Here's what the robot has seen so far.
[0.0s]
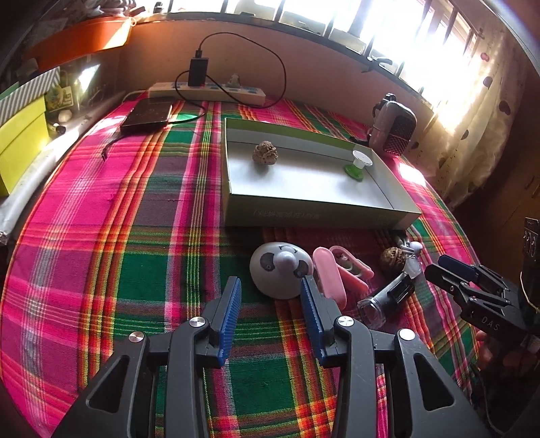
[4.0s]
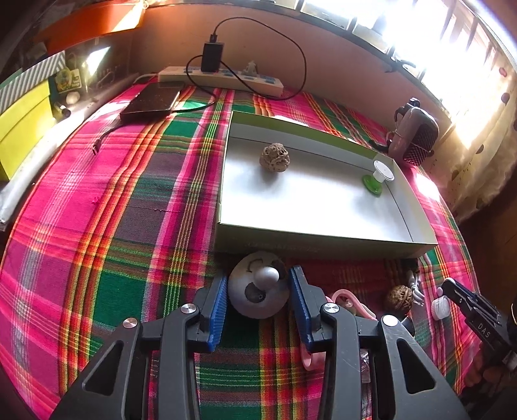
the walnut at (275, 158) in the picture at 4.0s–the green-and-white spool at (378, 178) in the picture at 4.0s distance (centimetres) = 14.4
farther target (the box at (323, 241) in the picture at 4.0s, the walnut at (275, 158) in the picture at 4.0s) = walnut
